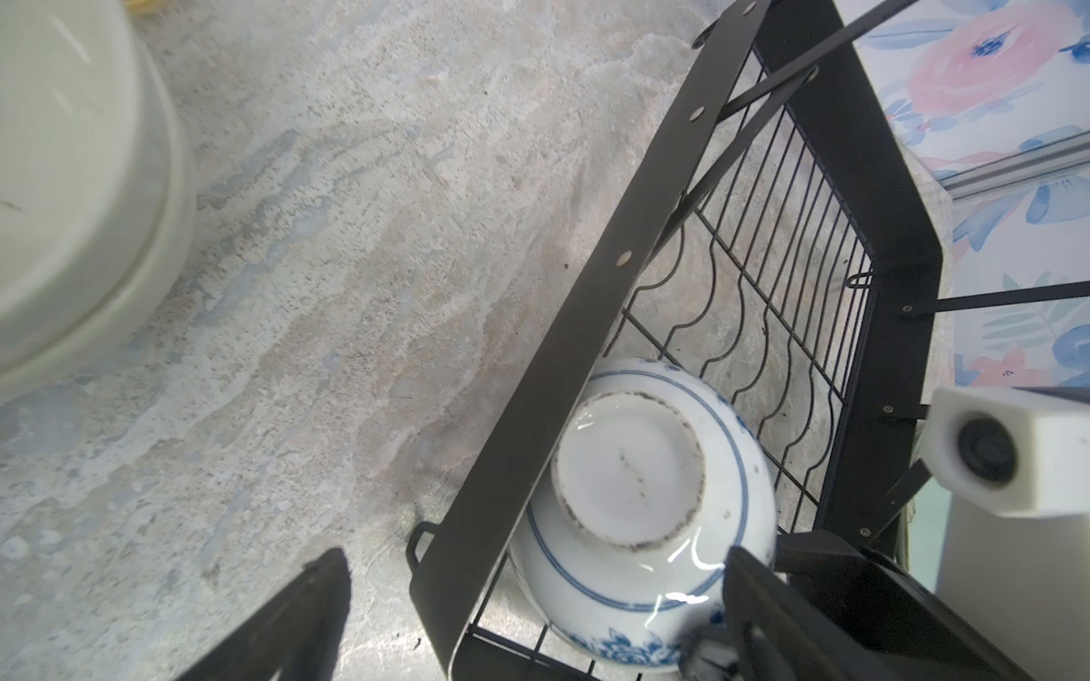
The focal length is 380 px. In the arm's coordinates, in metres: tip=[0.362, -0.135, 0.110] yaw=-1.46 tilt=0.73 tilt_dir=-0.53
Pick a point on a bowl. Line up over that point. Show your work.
Bowl: pixel (653, 559)
Spot straight below the gripper: (433, 484)
Offset right in the image ≈ 0.049 m
Offset up in the image ≈ -0.010 m
Image right, in the arm's axes = (cos(yaw), sin(yaw)) = (cos(-1.46), sin(-1.46)) = (0.111, -0.994)
Image up, in the arm's axes = (-sin(yaw), cos(yaw)) = (0.994, 0.111)
Move = offset right · image right + offset up · image up = 0.049 · (0.111, -0.994) + (-0.010) · (0.994, 0.111) = (-0.005, -0.050) m
Goal = tip + move = (0.362, -0.135) + (-0.005, -0.050) = (0.357, -0.185) m
Length of the move = √((-0.005)² + (-0.050)²) = 0.050 m
Lined up before moving (within 0.02 m)? 0.050 ≥ 0.02, so no
